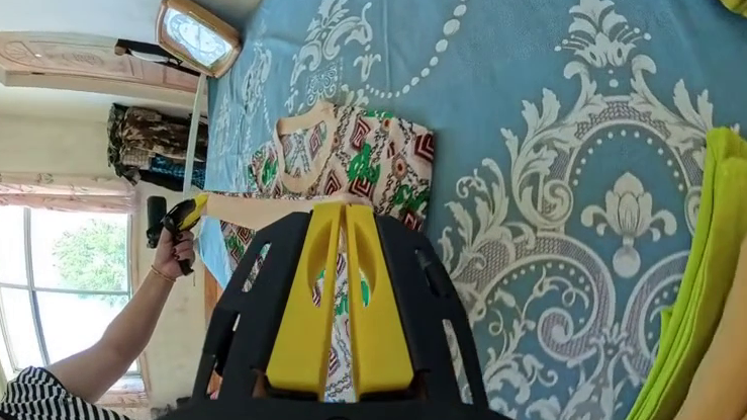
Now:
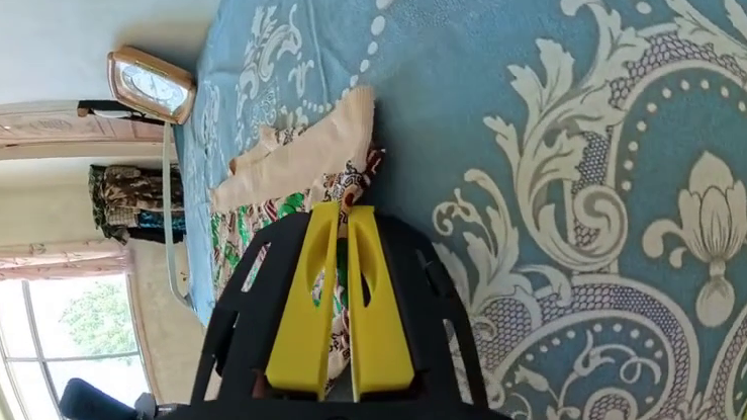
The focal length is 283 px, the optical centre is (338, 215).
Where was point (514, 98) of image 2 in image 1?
[521, 120]
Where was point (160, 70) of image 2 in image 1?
[209, 23]
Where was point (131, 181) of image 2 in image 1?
[151, 125]
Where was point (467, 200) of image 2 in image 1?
[480, 177]
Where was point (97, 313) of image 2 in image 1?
[88, 250]
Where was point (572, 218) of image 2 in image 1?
[541, 196]
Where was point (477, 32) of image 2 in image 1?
[508, 73]
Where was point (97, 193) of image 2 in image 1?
[115, 132]
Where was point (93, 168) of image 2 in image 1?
[115, 107]
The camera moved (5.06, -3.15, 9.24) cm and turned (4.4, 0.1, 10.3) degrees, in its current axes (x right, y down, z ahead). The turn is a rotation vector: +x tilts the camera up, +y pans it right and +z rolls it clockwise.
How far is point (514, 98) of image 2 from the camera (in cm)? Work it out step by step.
In image 1: (521, 120)
Lens distortion: too large to triangulate
Depth ≈ 12.9 cm
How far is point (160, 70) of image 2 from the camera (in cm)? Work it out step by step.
In image 1: (209, 23)
Lens distortion: too large to triangulate
Depth ≈ 90.3 cm
